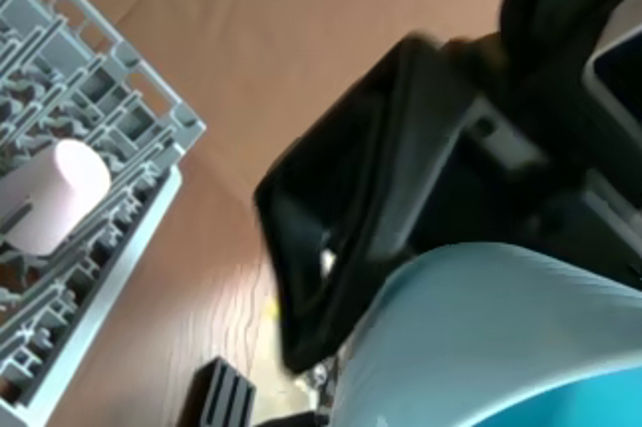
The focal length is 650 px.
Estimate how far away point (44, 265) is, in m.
0.573
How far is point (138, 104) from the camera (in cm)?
77.2
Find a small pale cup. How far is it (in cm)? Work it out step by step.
Position in the image: (48, 195)
Edges: (18, 165), (76, 223)
Apparent span = √((76 - 18)² + (223 - 165)²) = 82 px
True span ≈ 6.7 cm
Depth = focal length × true span / apparent span = 650 × 6.7 / 82 = 53.1 cm
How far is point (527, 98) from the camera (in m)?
0.170
